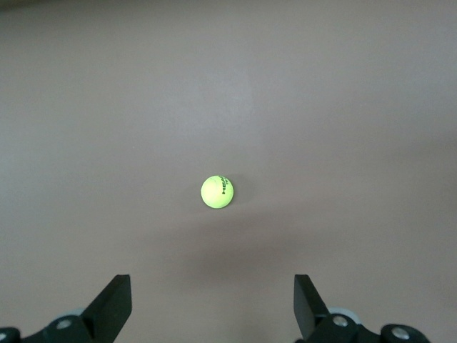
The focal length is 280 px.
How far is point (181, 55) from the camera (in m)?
0.567
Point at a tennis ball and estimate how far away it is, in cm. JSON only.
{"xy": [216, 189], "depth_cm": 53.7}
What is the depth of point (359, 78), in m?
0.569
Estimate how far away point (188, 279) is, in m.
0.609
